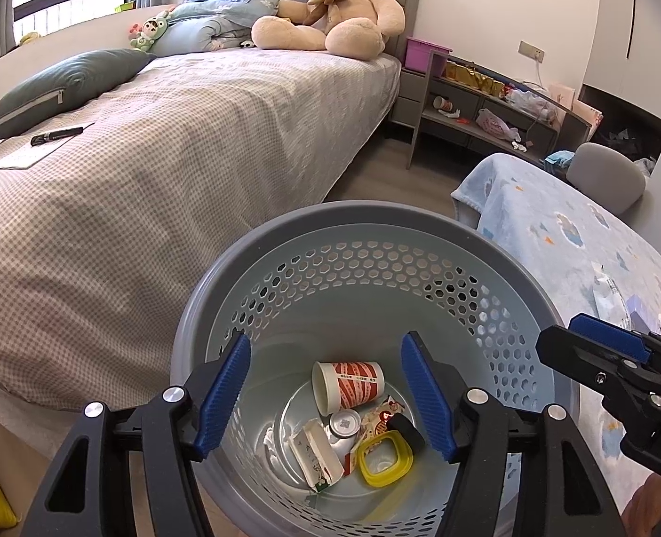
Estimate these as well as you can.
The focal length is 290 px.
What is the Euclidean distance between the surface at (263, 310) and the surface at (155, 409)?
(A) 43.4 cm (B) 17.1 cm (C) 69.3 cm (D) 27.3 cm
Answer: B
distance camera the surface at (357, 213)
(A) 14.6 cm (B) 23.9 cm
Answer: B
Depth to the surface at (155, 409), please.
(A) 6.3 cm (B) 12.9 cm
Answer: A
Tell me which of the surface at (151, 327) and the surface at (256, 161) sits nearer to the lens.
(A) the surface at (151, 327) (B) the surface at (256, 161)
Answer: A
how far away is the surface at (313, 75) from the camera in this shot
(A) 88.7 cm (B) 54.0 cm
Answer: B
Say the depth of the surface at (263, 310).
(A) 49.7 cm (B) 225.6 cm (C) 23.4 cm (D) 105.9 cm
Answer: C
